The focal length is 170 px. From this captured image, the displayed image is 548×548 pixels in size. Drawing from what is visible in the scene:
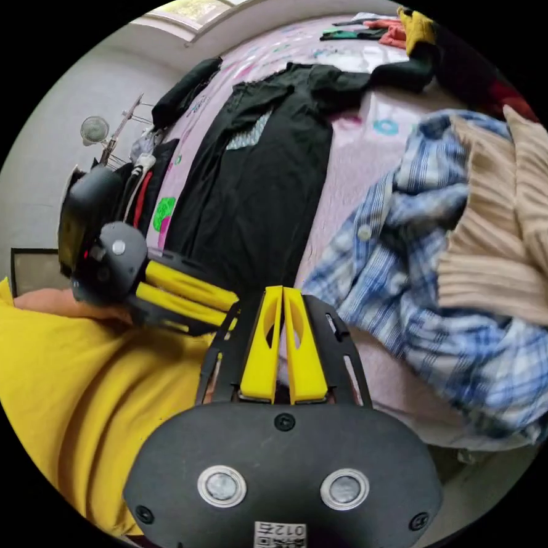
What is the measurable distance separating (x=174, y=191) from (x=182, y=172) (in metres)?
0.068

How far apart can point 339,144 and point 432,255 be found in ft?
0.758

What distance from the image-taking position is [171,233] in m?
0.434

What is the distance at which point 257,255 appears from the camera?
0.291 metres

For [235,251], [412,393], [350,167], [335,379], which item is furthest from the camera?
[235,251]

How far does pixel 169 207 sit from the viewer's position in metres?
0.484

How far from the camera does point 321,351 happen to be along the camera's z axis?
0.070 m

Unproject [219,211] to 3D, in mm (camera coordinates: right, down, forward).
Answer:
(-119, -137, 354)

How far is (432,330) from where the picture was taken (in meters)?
0.115

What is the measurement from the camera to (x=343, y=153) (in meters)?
0.231

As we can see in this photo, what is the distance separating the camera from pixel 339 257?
21.6cm

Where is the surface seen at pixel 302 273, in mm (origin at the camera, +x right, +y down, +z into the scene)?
(40, -1, 244)

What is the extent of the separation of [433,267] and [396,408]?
195 mm

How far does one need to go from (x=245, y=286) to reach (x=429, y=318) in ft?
0.877

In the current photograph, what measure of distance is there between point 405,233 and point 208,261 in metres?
0.348

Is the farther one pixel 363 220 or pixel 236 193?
pixel 236 193

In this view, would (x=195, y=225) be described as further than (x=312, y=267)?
Yes

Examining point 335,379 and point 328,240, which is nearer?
point 335,379

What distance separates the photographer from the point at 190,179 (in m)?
0.410

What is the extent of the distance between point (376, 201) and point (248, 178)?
0.259 metres

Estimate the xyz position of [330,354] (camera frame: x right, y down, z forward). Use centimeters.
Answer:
(2.5, 3.5, 6.9)

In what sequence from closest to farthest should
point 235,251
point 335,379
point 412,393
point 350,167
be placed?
point 335,379 < point 412,393 < point 350,167 < point 235,251

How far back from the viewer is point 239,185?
0.334 metres
